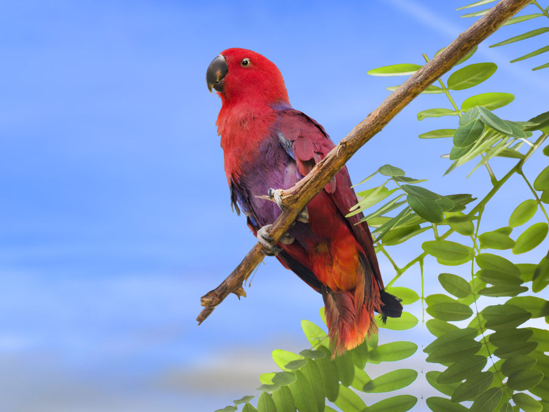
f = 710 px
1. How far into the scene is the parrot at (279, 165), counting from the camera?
70.9 cm
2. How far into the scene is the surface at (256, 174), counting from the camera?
72.4 cm
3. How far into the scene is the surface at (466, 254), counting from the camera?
65.9 cm
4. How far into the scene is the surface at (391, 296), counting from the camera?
69.3 cm
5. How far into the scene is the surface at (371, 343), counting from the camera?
70.0 cm
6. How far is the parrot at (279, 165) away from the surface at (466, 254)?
19.8 cm
